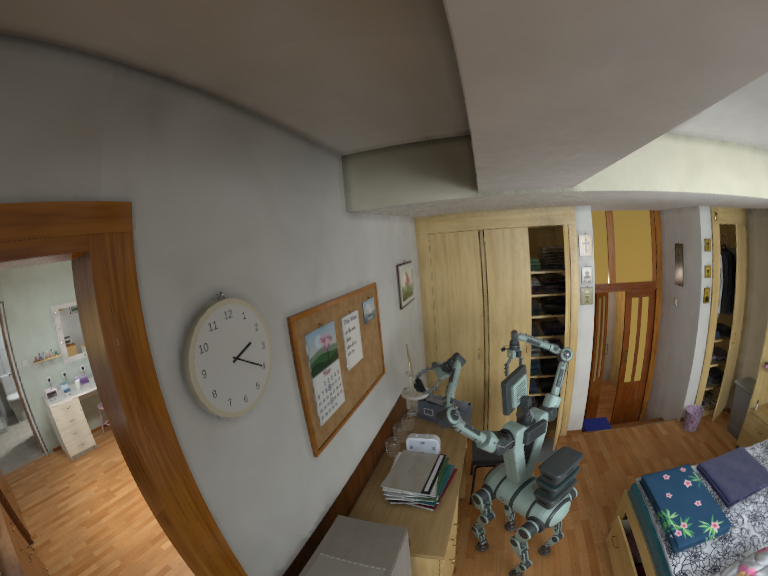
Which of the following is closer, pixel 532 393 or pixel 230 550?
pixel 230 550

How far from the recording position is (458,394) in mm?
2988

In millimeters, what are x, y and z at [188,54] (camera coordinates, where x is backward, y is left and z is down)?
(-451, 408, -487)

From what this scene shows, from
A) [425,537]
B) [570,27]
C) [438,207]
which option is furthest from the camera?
[438,207]

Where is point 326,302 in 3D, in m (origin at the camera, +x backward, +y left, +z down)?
(-1.217, 0.222, 0.056)

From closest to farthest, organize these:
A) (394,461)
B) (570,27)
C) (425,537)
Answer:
1. (570,27)
2. (425,537)
3. (394,461)

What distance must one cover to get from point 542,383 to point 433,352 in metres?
1.18

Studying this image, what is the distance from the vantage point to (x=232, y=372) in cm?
69.8

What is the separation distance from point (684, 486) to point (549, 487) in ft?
3.33

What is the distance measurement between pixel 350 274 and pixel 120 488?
3.35m

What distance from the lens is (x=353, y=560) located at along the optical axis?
2.565ft

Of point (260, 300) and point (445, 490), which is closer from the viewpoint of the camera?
point (260, 300)

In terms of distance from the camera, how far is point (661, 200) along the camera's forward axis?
1.55 m

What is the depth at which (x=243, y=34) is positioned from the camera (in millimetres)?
446

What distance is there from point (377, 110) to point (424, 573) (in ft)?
5.98

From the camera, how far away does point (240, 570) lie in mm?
579

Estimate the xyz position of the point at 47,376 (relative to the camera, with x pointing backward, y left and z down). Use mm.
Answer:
(-2384, 4411, 1160)

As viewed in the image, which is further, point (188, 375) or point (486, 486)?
point (486, 486)

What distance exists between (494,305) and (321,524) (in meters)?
2.29

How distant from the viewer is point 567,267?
7.311 feet

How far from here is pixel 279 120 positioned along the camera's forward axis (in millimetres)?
916

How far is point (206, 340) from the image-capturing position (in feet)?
2.07

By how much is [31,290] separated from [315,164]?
4.40m
